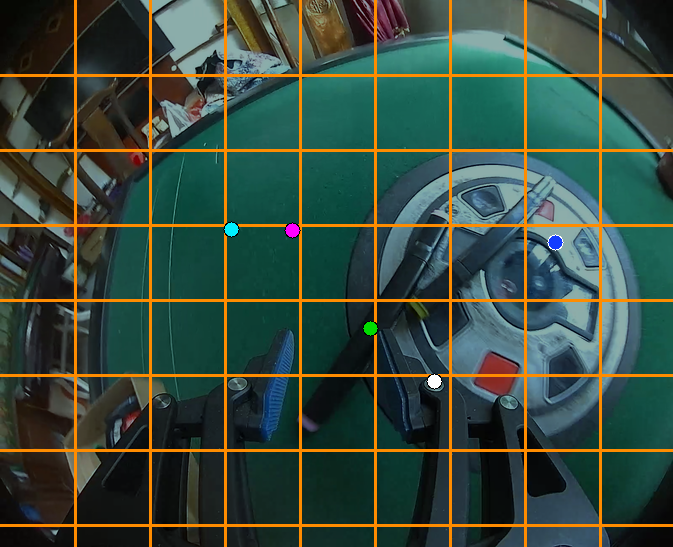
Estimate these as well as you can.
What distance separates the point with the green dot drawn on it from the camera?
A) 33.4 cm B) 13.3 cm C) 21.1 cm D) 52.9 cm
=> B) 13.3 cm
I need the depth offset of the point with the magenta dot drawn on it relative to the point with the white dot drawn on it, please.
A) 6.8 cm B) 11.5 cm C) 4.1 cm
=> B) 11.5 cm
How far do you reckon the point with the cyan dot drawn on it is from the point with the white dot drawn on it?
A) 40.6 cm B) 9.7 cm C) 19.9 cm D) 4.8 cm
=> C) 19.9 cm
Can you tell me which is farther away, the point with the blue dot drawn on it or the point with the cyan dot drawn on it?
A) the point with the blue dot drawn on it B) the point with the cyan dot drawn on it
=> B) the point with the cyan dot drawn on it
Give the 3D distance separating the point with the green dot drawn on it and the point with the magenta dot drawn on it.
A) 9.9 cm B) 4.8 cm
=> A) 9.9 cm
